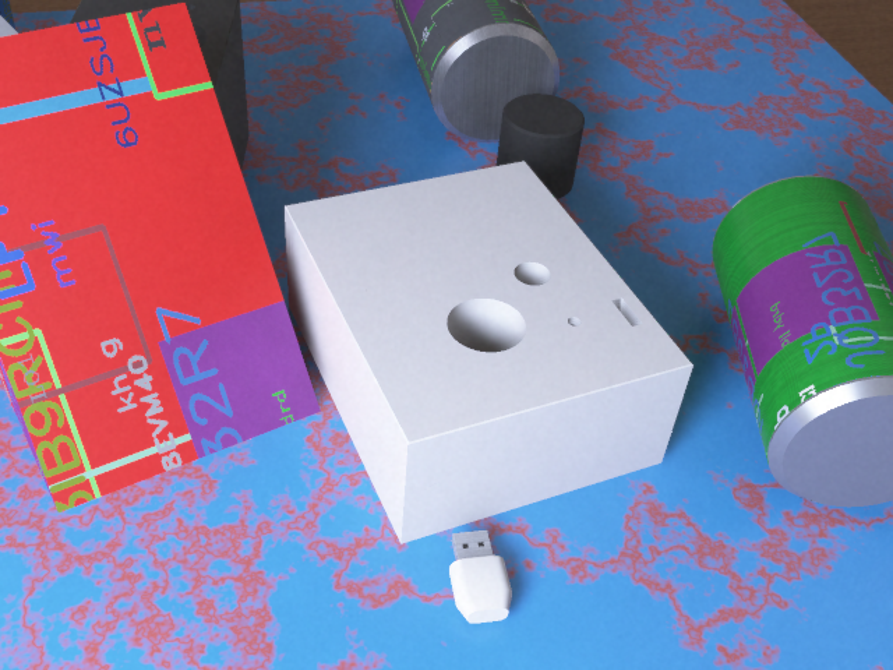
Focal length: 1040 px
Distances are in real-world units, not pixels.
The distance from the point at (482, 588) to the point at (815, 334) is 14.3 centimetres.
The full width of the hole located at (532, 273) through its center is 1.3 centimetres.
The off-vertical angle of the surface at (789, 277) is 50°.
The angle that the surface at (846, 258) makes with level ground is 3°.
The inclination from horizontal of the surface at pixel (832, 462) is 90°.
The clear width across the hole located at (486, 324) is 2.8 centimetres.
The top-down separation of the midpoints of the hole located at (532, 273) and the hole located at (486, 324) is 3.4 centimetres.
